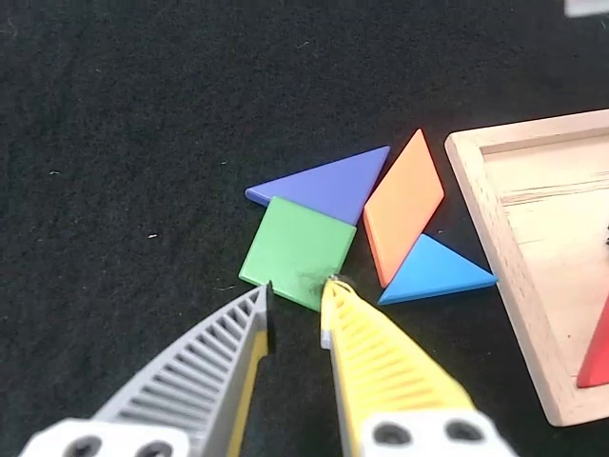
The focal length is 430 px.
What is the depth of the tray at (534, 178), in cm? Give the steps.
Physical span ~ 12.2 cm
Edges: (526, 122), (571, 423)
Apparent span = sqrt((571 - 526)**2 + (423 - 122)**2) = 304 px
Depth = focal length * physical span / apparent span = 430 * 12.2 / 304 = 17.3 cm
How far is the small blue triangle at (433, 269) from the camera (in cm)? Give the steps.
Physical span ~ 2.3 cm
Edges: (428, 236), (438, 294)
Apparent span = sqrt((438 - 428)**2 + (294 - 236)**2) = 59 px
Depth = focal length * physical span / apparent span = 430 * 2.3 / 59 = 16.8 cm
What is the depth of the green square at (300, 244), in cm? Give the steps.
Physical span ~ 3.3 cm
Edges: (279, 294), (315, 211)
Apparent span = sqrt((315 - 279)**2 + (294 - 211)**2) = 90 px
Depth = focal length * physical span / apparent span = 430 * 3.3 / 90 = 15.8 cm
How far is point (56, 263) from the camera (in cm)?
16.9
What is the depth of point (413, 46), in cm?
21.7
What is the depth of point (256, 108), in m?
0.201
